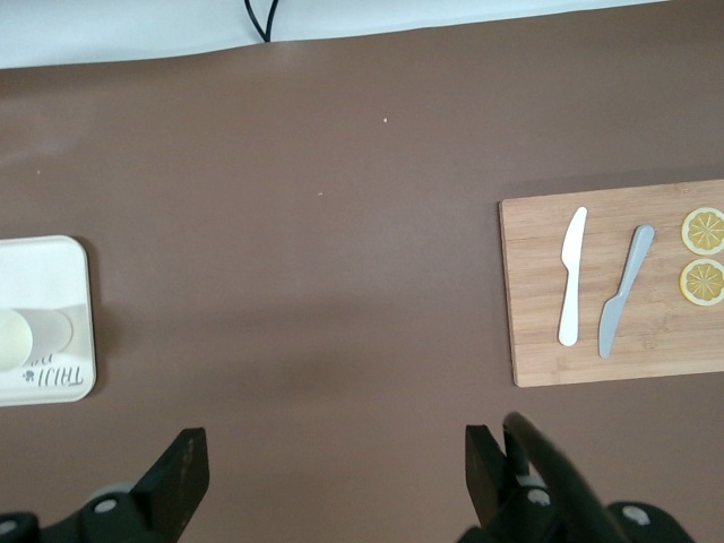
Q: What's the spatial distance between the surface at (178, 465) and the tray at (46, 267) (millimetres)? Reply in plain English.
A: Straight-line distance, the surface at (178, 465) to the tray at (46, 267): 594 millimetres.
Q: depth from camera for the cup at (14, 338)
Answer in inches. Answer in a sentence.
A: Relative to the camera, the cup at (14, 338) sits at a depth of 19.6 inches.
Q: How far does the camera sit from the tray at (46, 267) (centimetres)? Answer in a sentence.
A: Looking through the camera, the tray at (46, 267) is about 58.3 centimetres away.
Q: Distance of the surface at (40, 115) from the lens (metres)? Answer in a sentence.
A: The distance between the lens and the surface at (40, 115) is 0.586 metres.
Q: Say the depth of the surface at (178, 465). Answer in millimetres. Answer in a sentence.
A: The surface at (178, 465) sits 125 millimetres from the camera.
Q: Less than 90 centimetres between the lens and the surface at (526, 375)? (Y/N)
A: Y
